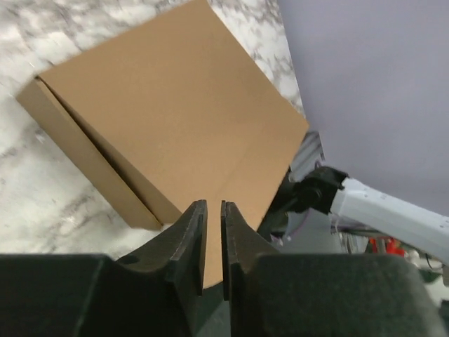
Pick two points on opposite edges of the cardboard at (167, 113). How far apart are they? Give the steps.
Physical span ≈ 24.0 cm
Endpoints: (105, 43), (262, 219)
Apparent span = √((262 - 105)² + (219 - 43)²) = 236 px
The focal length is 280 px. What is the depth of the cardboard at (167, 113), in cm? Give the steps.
Distance = focal length × physical span / apparent span = 280 × 24.0 / 236 = 28.5 cm
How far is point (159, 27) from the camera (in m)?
0.306
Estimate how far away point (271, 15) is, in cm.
64.4
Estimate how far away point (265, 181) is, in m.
0.335
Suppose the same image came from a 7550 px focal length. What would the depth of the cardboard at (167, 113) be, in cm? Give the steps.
Distance = focal length × physical span / apparent span = 7550 × 24.0 / 236 = 767.8 cm
